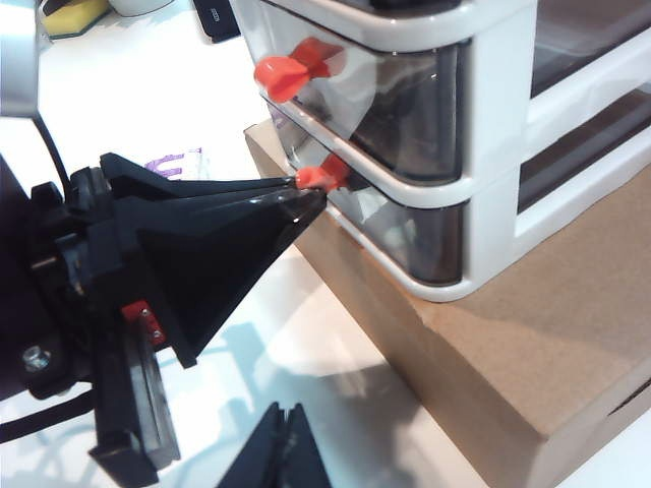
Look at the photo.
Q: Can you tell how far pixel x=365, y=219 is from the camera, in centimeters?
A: Pixel x=365, y=219 is at a depth of 19.0 cm.
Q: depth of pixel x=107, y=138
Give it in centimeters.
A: The camera sees pixel x=107, y=138 at a depth of 52.0 cm.
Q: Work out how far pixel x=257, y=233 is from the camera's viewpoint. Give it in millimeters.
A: Along the camera's viewing axis, pixel x=257, y=233 is 175 mm out.
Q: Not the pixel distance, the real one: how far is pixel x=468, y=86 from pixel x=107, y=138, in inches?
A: Taking depth into account, pixel x=468, y=86 and pixel x=107, y=138 are 19.6 in apart.
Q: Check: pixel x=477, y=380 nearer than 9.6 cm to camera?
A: No
